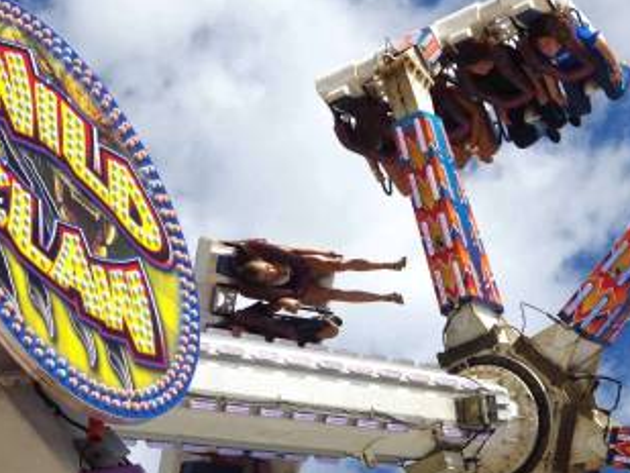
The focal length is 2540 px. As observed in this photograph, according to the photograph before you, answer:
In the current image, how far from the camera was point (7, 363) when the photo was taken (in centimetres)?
1769

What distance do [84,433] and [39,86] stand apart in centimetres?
263

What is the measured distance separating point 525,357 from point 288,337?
361cm

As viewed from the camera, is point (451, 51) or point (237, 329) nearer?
point (237, 329)

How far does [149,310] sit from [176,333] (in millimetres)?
333

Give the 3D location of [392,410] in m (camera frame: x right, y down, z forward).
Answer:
(0.71, 1.61, 23.39)

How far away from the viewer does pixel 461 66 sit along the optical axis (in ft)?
95.2

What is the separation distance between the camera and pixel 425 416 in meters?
24.0

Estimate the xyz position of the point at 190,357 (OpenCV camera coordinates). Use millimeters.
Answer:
(-943, 920, 19250)

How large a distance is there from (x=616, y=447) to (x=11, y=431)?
10.7m

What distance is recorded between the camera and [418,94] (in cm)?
2819

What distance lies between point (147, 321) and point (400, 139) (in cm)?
946

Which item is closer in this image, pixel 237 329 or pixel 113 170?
pixel 113 170

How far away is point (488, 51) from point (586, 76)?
1.15m

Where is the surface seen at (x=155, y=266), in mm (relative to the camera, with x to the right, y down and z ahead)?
(-1230, 229, 19663)

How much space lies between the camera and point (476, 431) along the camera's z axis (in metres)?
25.1

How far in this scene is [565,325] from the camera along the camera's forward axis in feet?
89.0

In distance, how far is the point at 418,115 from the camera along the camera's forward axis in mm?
28031

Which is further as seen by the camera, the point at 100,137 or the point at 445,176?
the point at 445,176

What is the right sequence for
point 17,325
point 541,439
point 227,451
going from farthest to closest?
1. point 541,439
2. point 227,451
3. point 17,325

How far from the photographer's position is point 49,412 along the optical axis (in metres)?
18.0

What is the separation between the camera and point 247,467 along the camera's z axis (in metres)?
25.5

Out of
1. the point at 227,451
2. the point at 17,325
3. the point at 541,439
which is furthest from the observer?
the point at 541,439
